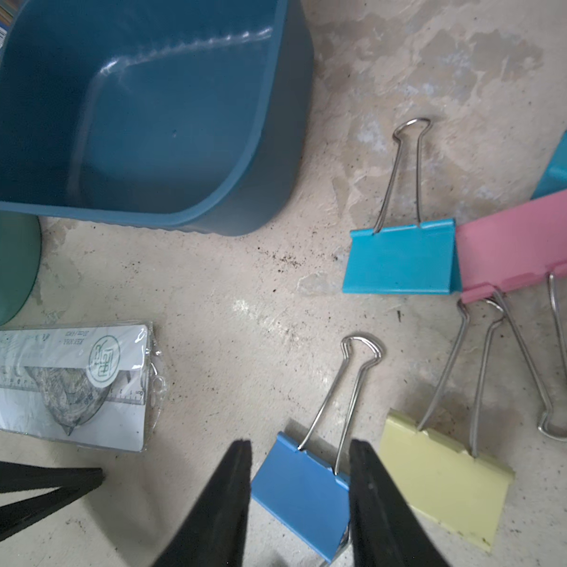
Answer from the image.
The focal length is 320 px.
**Question:** If a ripple spread out evenly in all directions from the camera, which object would it pass second, the blue clip near (308, 485) or the wrapped ruler pack near (62, 392)?
**Answer:** the wrapped ruler pack

**Question:** Trimming the picture strip by strip from its bottom, does the wrapped ruler pack near (62, 392) survive longer than the blue clip near (308, 485)?
**Answer:** yes

**Question:** Which way should the camera pan to push the yellow clip near (445, 476) further from the centre of the view, left or right?
**Answer:** left

**Question:** Would it be a mistake to describe the yellow clip near (445, 476) as being to the right of the blue clip near (308, 485) in this photo?
**Answer:** no

**Question:** Scanning the gripper right-to-left across the camera view, does it line up with the wrapped ruler pack near (62, 392) after or before crossing where it is now?
**Answer:** after

**Question:** From the camera's view, which side of the wrapped ruler pack near (62, 392), left or right, is nearer to the gripper?
**Answer:** right

